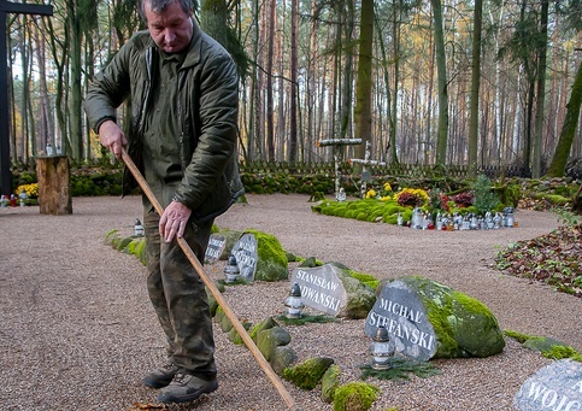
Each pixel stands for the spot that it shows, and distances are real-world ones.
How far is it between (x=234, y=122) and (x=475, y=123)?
59.5ft

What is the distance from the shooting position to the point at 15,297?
485cm

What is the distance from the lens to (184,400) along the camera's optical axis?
2.72 meters

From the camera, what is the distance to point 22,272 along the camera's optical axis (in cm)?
575

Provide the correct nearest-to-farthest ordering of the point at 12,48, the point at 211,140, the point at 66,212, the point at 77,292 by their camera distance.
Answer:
the point at 211,140 < the point at 77,292 < the point at 66,212 < the point at 12,48

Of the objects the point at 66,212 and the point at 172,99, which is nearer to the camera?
the point at 172,99

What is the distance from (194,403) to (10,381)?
1.09 metres

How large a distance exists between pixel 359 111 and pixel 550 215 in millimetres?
5488

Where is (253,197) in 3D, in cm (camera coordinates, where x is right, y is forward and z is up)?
(-112, 1714, 25)

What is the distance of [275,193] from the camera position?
721 inches

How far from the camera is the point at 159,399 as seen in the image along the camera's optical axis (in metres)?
2.70

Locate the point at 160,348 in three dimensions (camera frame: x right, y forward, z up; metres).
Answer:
(-0.83, 3.66, -0.92)

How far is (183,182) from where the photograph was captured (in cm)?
257

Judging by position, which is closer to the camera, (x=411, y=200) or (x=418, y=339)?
(x=418, y=339)

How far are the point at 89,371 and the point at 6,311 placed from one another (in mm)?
1578

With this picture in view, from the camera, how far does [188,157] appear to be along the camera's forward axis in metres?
2.71

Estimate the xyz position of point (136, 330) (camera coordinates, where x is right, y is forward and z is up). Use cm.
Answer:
(-110, 405, -89)

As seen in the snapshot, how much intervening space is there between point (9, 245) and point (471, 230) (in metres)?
7.46

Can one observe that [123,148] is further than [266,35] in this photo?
No

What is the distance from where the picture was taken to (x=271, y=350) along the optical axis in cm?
331

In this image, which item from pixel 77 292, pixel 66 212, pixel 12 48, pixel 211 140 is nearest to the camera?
pixel 211 140

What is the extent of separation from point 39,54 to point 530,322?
100 ft

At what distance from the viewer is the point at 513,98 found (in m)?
40.4
